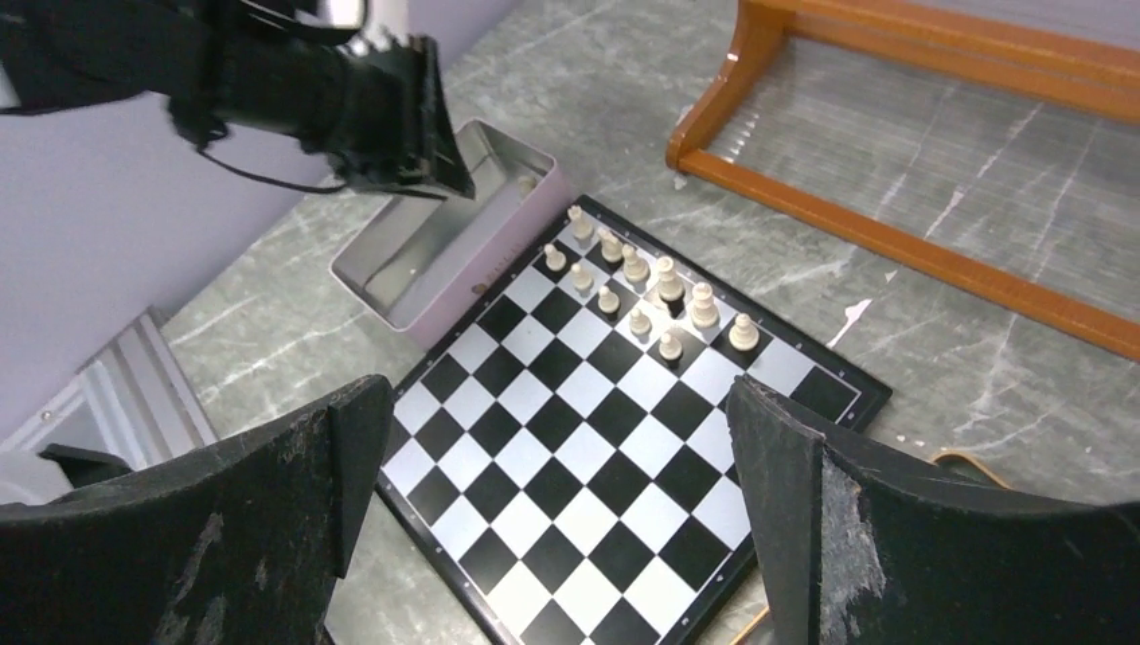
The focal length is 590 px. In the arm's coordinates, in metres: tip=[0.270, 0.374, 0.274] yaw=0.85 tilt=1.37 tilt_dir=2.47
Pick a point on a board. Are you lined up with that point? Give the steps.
Board: at (559, 487)
Where the gripper would land if lowered vertically: (676, 534)
Error right in the image ≈ -0.076 m
Error up in the image ≈ 0.033 m
Image right, in the arm's axes = (cos(yaw), sin(yaw)) = (cos(0.85), sin(0.85)) = (0.660, 0.751)
Image up, in the arm's axes = (-sin(yaw), cos(yaw)) = (-0.751, 0.660)
Move = error right · image right + error up · image up = -0.076 · (0.660, 0.751) + 0.033 · (-0.751, 0.660) = (-0.075, -0.035) m
New position = tip + move = (0.270, 0.374) + (-0.075, -0.035) = (0.195, 0.339) m
Distance to move = √((-0.075)² + (-0.035)²) = 0.083 m
Lined up (within 0.02 m)? 0.083 ≥ 0.02, so no
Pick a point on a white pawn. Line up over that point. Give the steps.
White pawn: at (702, 309)
Where the gripper would land if lowered vertically: (676, 534)
Error right in the image ≈ 0.031 m
Error up in the image ≈ 0.145 m
Image right, in the arm's axes = (cos(yaw), sin(yaw)) = (cos(0.85), sin(0.85)) = (0.660, 0.751)
Image up, in the arm's axes = (-sin(yaw), cos(yaw)) = (-0.751, 0.660)
Move = error right · image right + error up · image up = 0.031 · (0.660, 0.751) + 0.145 · (-0.751, 0.660) = (-0.088, 0.119) m
New position = tip + move = (0.270, 0.374) + (-0.088, 0.119) = (0.182, 0.493) m
Distance to move = √((-0.088)² + 0.119²) = 0.148 m
Lined up already (within 0.02 m)? 0.148 ≥ 0.02, so no
